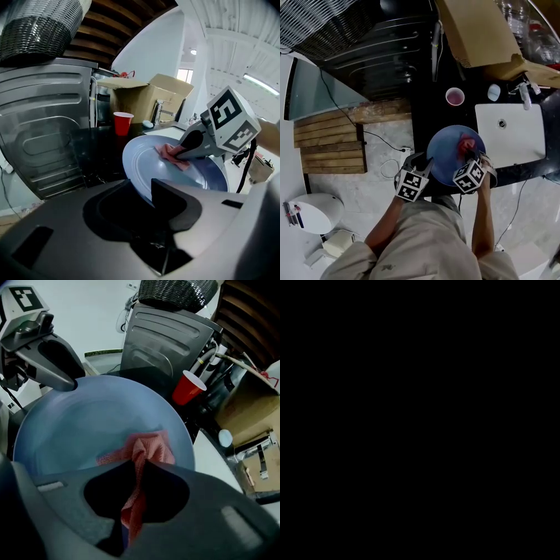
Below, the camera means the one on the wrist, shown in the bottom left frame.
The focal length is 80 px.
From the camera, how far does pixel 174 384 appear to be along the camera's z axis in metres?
0.284

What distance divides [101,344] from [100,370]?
0.704 metres

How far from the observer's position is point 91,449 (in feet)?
0.353

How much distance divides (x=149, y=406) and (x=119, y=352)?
2.236 metres

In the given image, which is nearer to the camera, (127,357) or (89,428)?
(89,428)

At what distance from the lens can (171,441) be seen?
13.3cm

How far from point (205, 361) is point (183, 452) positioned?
0.426 meters

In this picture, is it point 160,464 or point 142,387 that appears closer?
point 160,464

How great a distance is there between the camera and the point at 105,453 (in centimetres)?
11.5

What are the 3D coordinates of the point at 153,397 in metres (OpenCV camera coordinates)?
(0.026, -0.042, 0.155)

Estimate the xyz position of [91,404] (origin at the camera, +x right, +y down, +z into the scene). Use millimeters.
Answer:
(-88, -28, 138)

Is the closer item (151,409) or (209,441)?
(151,409)

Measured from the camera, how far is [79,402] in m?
0.128

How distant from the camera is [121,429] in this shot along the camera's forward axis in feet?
0.453

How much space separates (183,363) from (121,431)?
0.433 meters

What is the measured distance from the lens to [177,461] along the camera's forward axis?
0.114m

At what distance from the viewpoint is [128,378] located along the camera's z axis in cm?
22.2

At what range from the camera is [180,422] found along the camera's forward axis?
0.440ft

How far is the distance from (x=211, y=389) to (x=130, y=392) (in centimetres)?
136.7

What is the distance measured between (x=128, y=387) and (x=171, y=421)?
4.05 inches

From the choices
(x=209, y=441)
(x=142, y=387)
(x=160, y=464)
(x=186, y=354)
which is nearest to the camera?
(x=160, y=464)

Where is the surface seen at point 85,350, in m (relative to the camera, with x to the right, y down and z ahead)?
(-1.056, -1.335, 1.146)

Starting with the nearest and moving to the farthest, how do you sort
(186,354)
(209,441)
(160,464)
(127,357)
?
(160,464), (209,441), (186,354), (127,357)
